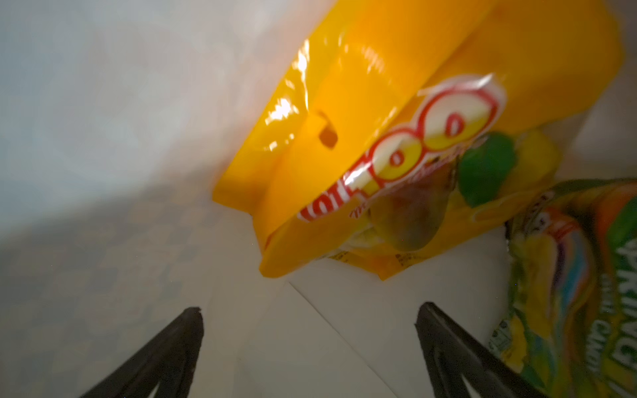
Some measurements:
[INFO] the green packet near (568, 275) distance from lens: 10 centimeters
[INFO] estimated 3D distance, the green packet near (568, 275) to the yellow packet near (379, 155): 11 centimeters
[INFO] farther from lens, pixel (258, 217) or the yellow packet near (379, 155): pixel (258, 217)
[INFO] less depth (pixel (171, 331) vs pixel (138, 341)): pixel (171, 331)
